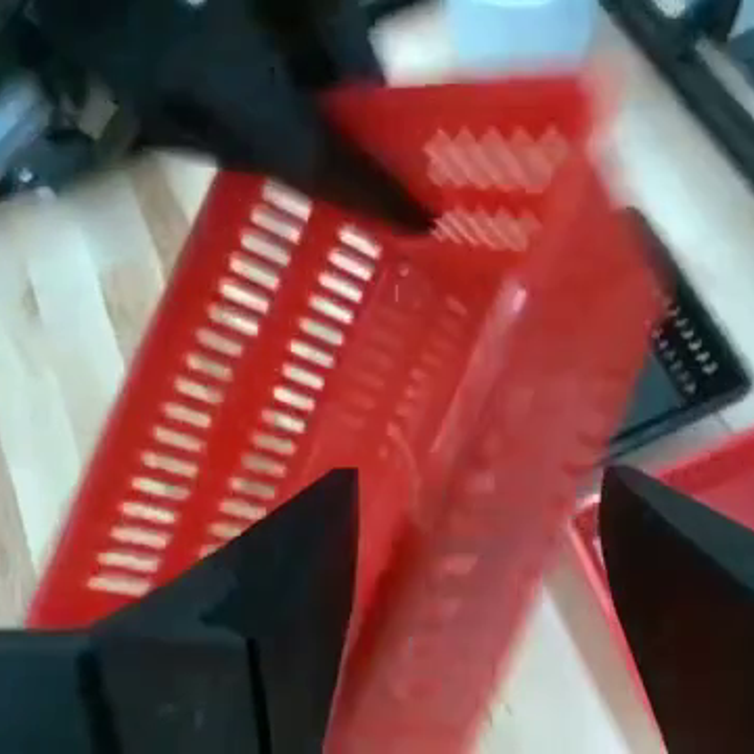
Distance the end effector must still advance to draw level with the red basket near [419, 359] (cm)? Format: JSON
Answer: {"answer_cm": 11.5}
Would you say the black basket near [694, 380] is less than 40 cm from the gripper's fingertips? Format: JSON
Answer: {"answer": true}
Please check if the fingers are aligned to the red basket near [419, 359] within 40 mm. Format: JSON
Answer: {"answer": true}
